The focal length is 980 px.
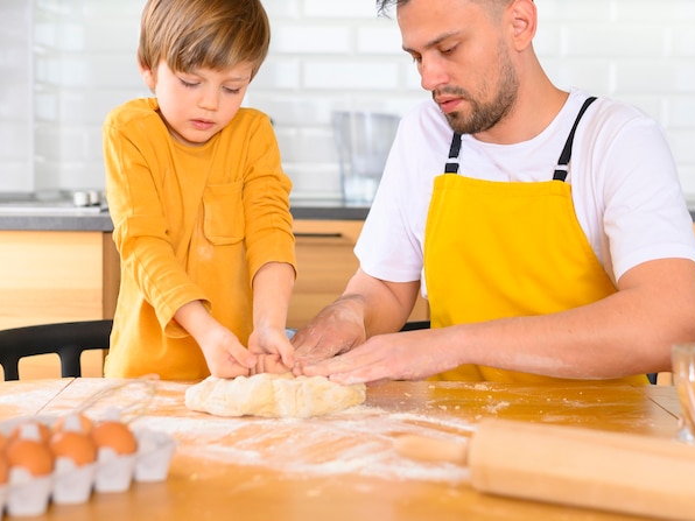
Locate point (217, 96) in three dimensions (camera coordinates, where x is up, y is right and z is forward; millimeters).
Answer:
(277, -219, 1649)

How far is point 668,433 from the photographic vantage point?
1.22 metres

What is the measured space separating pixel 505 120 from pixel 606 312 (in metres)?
0.50

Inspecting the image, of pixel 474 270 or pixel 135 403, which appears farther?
pixel 474 270

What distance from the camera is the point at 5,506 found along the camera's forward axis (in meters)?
0.86

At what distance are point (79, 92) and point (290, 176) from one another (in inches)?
31.3

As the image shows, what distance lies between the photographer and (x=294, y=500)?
92 centimetres

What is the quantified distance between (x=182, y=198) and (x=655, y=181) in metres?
0.82

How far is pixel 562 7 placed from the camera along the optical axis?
3.44 metres

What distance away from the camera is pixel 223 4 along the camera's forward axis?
165 centimetres

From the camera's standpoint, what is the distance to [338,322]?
168cm

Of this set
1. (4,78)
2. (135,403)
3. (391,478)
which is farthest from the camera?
(4,78)

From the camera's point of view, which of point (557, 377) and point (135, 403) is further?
point (557, 377)

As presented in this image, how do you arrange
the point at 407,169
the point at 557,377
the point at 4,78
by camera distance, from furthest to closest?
the point at 4,78, the point at 407,169, the point at 557,377

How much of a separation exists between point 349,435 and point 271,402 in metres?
0.14

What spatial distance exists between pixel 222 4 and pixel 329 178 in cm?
186

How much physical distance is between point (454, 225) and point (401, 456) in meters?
0.78

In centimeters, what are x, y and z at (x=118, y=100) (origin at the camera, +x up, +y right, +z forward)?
(56, -80, 344)

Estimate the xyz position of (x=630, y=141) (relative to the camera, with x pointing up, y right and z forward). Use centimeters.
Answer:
(20, 48, 167)

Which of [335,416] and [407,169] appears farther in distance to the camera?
[407,169]

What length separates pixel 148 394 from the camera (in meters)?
1.38

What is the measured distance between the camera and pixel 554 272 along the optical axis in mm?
1722

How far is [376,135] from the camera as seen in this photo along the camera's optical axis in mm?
3338
